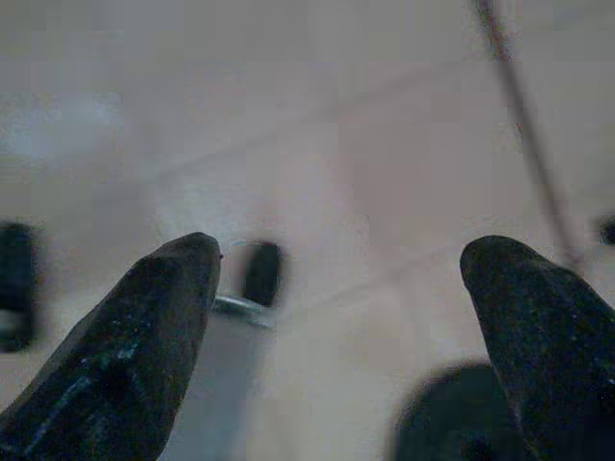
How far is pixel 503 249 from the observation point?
0.089 meters

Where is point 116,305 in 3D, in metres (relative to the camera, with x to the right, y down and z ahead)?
(-0.032, 0.014, 0.066)

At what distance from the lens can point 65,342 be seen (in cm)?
6.1

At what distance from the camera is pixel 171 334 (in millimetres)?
71

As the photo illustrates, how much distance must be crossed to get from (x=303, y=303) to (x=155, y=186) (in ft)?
0.993

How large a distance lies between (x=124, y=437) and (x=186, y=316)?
0.023 m

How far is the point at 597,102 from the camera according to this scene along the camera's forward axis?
30.97 inches

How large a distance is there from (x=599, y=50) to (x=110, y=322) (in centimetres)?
103.7

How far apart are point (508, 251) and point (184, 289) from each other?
0.070 m

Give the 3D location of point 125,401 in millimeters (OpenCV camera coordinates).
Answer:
(-28, 27, 60)

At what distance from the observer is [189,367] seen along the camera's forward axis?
0.083 m

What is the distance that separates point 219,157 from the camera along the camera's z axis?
0.627 meters

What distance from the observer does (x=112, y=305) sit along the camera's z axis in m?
0.066

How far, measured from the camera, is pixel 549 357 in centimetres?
6.6

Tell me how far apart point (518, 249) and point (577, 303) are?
22mm

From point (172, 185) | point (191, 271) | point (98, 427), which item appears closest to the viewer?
point (98, 427)

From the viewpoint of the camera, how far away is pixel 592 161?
773mm

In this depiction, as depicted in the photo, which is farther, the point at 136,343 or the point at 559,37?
the point at 559,37

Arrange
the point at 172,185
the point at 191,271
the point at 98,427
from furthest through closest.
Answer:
the point at 172,185
the point at 191,271
the point at 98,427

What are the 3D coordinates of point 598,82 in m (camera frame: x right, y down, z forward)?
(0.591, -0.293, 0.791)

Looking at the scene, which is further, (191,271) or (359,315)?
(359,315)

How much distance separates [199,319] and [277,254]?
54.4cm

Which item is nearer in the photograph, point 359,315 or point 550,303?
point 550,303
